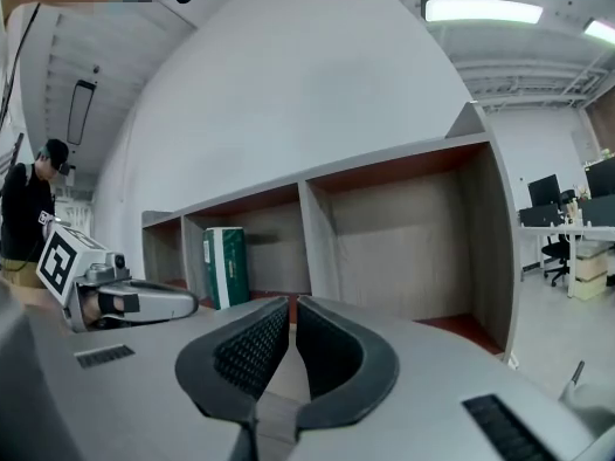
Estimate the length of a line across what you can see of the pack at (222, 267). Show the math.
True span ≈ 7.9 cm
Edges: (207, 269), (247, 264)
Span in pixels = √((247 − 207)² + (269 − 264)²) = 40 px
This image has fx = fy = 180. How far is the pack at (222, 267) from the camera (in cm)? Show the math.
Distance = focal length × true span / span in pixels = 180 × 7.9 / 40 = 35.5 cm
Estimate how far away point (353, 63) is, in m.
0.36
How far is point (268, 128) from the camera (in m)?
0.45
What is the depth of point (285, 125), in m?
0.43
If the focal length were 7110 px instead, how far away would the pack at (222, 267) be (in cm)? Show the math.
Distance = focal length × true span / span in pixels = 7110 × 7.9 / 40 = 1404.2 cm
